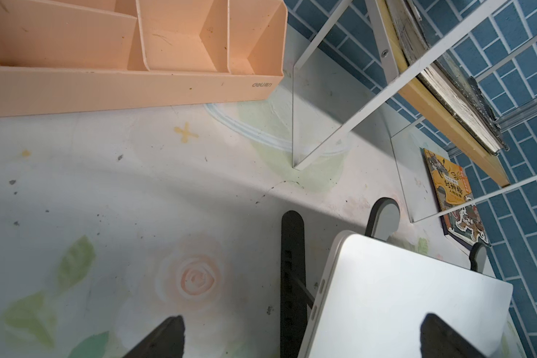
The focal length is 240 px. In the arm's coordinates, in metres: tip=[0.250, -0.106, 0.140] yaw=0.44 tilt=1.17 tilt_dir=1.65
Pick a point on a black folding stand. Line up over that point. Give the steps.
Black folding stand: at (291, 267)
Spot straight below the gripper: (187, 330)
Gap right in the picture ≈ 0.087 m
Gap up in the picture ≈ 0.053 m
Picture right, in the arm's axes = (cos(yaw), sin(yaw)) = (cos(0.44), sin(0.44)) = (0.905, 0.426)
Picture up, in the arm's axes = (-sin(yaw), cos(yaw)) = (-0.426, 0.905)
Move = gap right × picture right + gap up × picture up = 0.087 × (0.905, 0.426) + 0.053 × (-0.426, 0.905) = (0.056, 0.085) m
New position = tip + move = (0.250, -0.106) + (0.056, 0.085) = (0.306, -0.021) m
Length of the move = √(0.056² + 0.085²) = 0.102 m
Lined up before the move (within 0.02 m)? 0.102 ≥ 0.02, so no
